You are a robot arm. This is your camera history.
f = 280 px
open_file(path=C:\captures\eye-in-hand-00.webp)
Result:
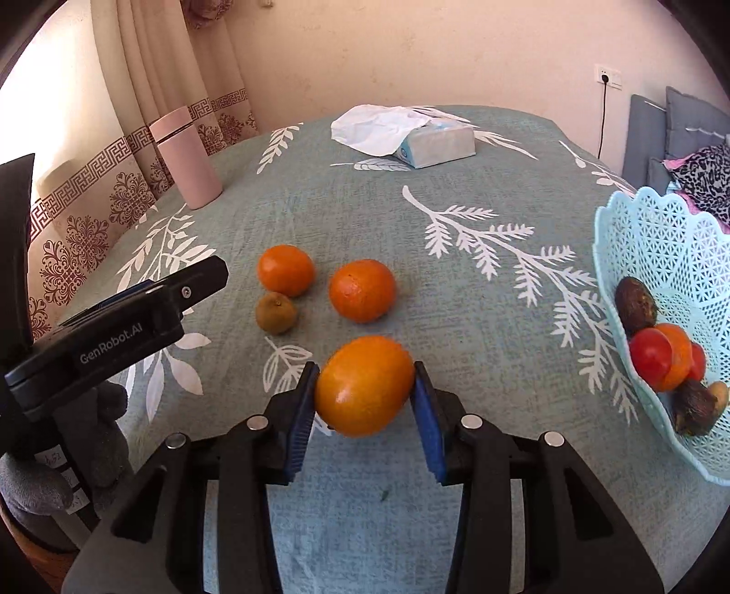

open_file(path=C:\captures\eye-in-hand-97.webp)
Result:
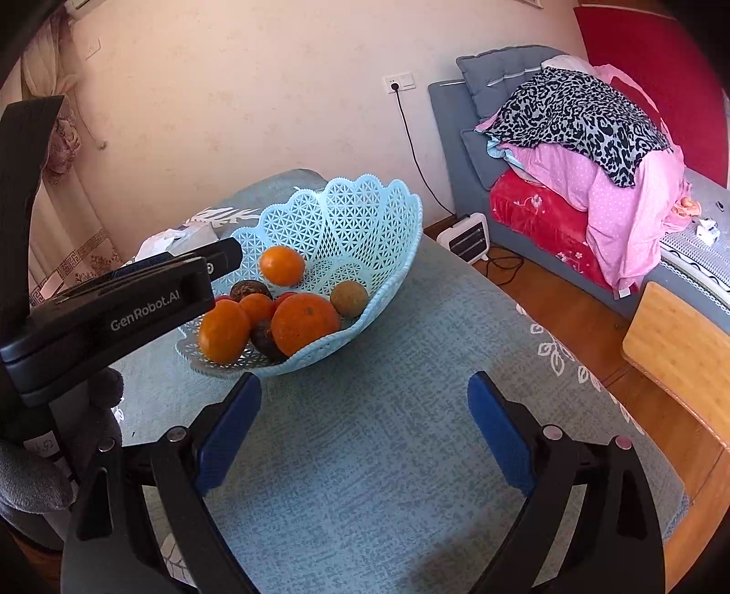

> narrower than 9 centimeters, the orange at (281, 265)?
yes
